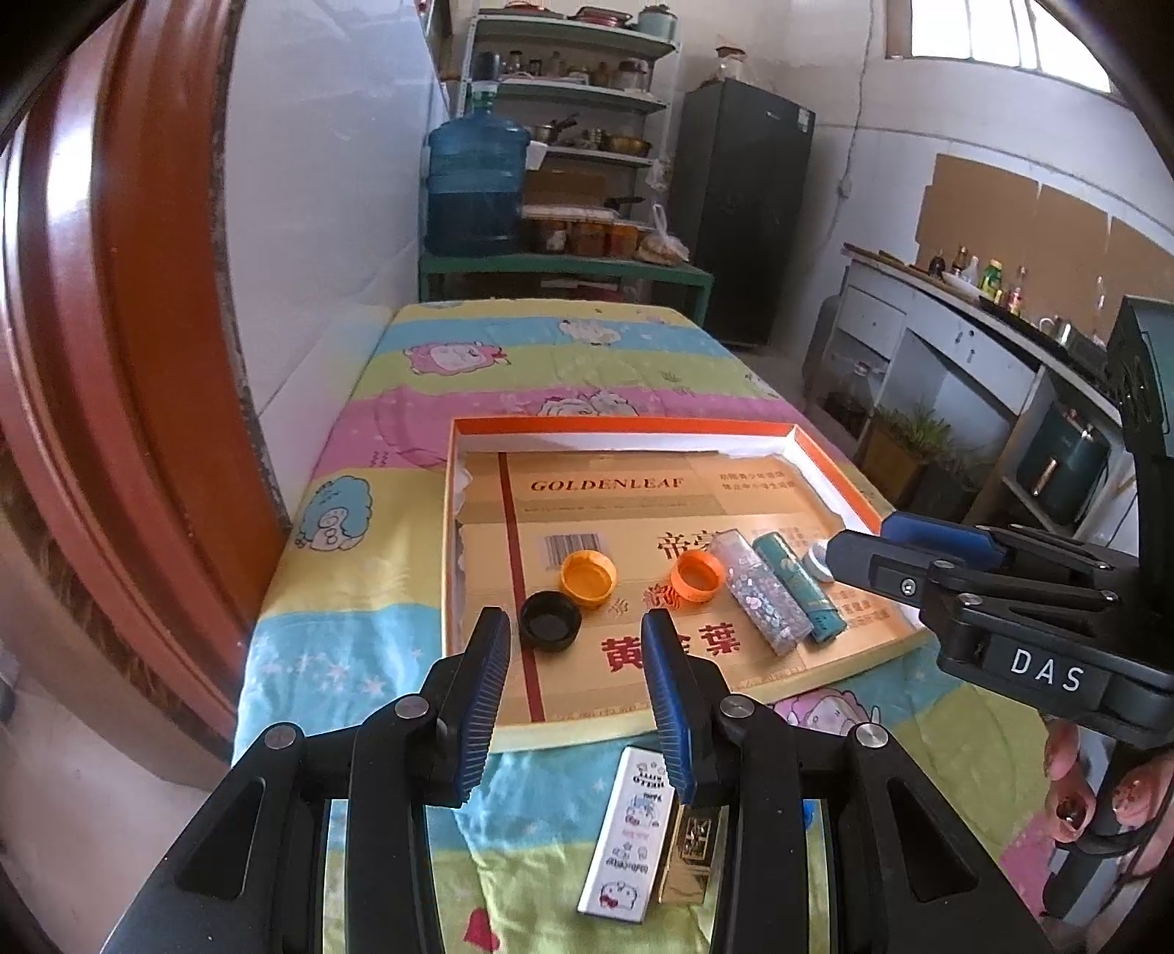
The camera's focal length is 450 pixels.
<question>Seen from the camera, in which direction would pushing the yellow cap at pixel (588,578) sideways never bring it nearer to the teal tube at pixel (800,588): left or right?</question>
<answer>Left</answer>
<question>In pixel coordinates where y counts downward from the top row, which of the white printed tube at pixel (628,834) or the black cap at pixel (551,621) has the larger y value?</question>
<answer>The white printed tube</answer>
<question>To touch the white printed tube at pixel (628,834), would the camera have to travel farther than the orange cap at pixel (695,577) is from it?</question>
<answer>No</answer>
<question>With the camera held level facing south, which way from centre lies the teal tube at pixel (800,588), east or west?</question>
<answer>West</answer>
